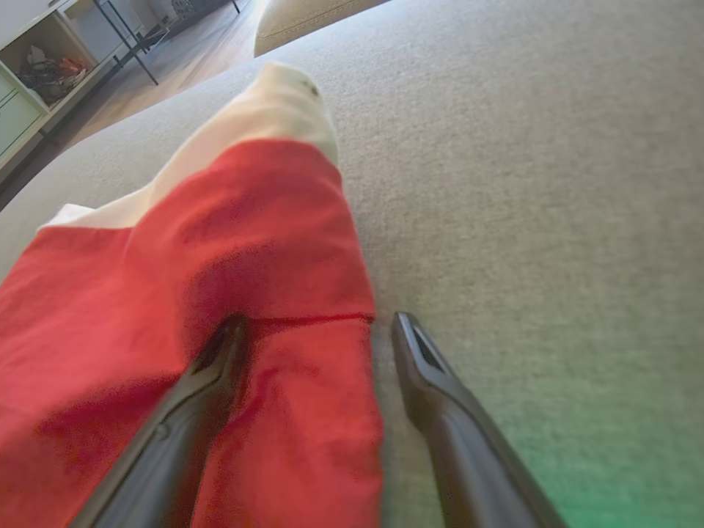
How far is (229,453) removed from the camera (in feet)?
0.275

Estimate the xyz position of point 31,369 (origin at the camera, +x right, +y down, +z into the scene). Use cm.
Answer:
(-8.6, 2.9, 8.7)

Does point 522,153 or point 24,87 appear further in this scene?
point 24,87

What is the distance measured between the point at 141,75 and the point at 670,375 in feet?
8.418

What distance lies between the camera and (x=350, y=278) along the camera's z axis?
9.6 cm

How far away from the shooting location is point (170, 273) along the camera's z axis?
0.087 m

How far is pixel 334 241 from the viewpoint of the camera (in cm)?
9.5

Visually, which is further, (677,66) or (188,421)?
(677,66)

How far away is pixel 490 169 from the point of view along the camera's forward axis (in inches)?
4.87

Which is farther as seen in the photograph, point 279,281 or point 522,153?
point 522,153

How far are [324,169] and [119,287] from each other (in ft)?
0.231

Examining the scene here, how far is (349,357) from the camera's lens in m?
0.091

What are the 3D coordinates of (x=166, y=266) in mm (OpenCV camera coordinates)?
(-47, 1, 89)

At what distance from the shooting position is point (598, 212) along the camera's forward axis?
103 millimetres

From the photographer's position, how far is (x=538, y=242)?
0.341ft

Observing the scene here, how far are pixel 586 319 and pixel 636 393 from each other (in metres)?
0.018

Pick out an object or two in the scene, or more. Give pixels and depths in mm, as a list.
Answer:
- garment [150,309]: 95 mm

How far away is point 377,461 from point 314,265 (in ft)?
0.156
